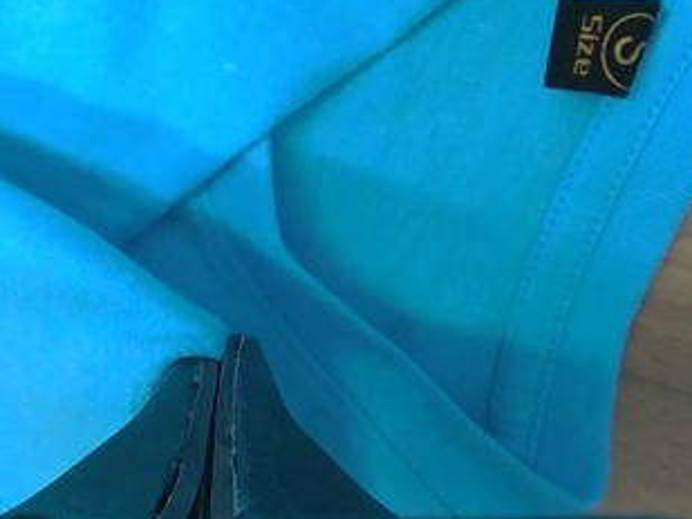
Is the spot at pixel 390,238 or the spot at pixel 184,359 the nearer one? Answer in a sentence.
Looking at the spot at pixel 390,238 and the spot at pixel 184,359, what sits nearer the lens is the spot at pixel 184,359.
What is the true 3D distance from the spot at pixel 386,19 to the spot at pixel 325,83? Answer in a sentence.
The Euclidean distance from the spot at pixel 386,19 to the spot at pixel 325,83 measures 1.6cm.
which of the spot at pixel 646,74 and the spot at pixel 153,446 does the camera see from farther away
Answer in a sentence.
Between the spot at pixel 153,446 and the spot at pixel 646,74, the one that lies farther from the camera is the spot at pixel 646,74.
